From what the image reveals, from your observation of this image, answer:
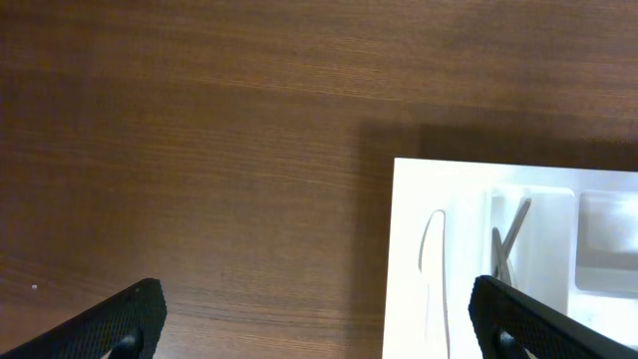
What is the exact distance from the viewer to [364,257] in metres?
0.363

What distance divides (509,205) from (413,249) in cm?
11.6

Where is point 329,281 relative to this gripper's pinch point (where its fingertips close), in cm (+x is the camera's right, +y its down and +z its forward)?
(1.1, 8.0, 26.9)

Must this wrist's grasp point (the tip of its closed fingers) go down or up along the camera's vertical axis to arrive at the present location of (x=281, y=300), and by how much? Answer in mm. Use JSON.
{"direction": "down", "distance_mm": 103}

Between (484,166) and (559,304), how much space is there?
0.156 metres

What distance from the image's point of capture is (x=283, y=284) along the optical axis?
1.202 feet

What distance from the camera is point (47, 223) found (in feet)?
1.238

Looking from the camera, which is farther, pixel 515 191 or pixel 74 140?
pixel 74 140

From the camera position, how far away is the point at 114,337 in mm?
73

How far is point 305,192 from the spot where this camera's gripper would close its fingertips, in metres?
0.272

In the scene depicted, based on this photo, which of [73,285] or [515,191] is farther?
[73,285]

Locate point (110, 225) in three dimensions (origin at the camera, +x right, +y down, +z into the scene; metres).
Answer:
(-0.245, 0.053, 0.375)

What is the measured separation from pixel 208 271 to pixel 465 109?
0.343 m

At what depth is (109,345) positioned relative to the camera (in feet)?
0.235

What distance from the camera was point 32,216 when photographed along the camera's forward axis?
1.240 feet

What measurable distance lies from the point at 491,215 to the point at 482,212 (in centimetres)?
1.0

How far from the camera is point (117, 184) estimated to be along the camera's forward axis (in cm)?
37.5

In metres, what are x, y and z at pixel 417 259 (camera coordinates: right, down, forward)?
(0.107, 0.088, 0.358)

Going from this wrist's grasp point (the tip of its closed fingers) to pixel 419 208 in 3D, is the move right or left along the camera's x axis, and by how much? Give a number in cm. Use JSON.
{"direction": "right", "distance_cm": 11.0}

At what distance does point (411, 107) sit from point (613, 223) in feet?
0.835

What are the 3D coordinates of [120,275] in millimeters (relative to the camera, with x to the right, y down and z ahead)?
(-233, 111, 373)

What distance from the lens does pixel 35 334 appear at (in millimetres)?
376

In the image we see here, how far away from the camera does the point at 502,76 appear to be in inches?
14.16

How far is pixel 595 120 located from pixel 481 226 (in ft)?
0.571
